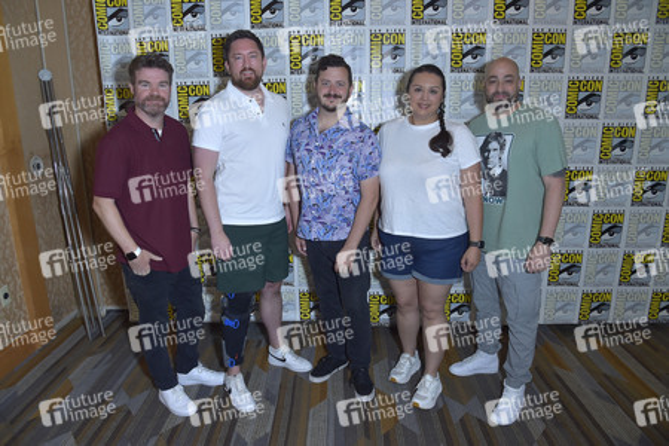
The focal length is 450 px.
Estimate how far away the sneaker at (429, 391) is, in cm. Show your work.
Edge pixels: (437, 373), (421, 409)
Actual size across the view: about 21.1 cm
Apparent size = sqrt((437 - 421)^2 + (409 - 373)^2) = 39 px
Distance = focal length * actual size / apparent size = 450 * 21.1 / 39 = 243.5 cm
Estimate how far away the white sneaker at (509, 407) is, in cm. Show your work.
Edge pixels: (521, 385), (501, 426)
Actual size across the view: about 22.8 cm
Apparent size = sqrt((521 - 501)^2 + (426 - 385)^2) = 46 px
Distance = focal length * actual size / apparent size = 450 * 22.8 / 46 = 223.0 cm
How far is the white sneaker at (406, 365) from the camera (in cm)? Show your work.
Edge pixels: (416, 350), (395, 383)
Actual size across the view: about 22.3 cm
Apparent size = sqrt((416 - 395)^2 + (383 - 350)^2) = 39 px
Distance = focal length * actual size / apparent size = 450 * 22.3 / 39 = 257.3 cm
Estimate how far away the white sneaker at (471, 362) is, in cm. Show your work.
Edge pixels: (449, 367), (499, 362)
Actual size across the view: about 29.4 cm
Apparent size = sqrt((499 - 449)^2 + (367 - 362)^2) = 50 px
Distance = focal length * actual size / apparent size = 450 * 29.4 / 50 = 264.6 cm
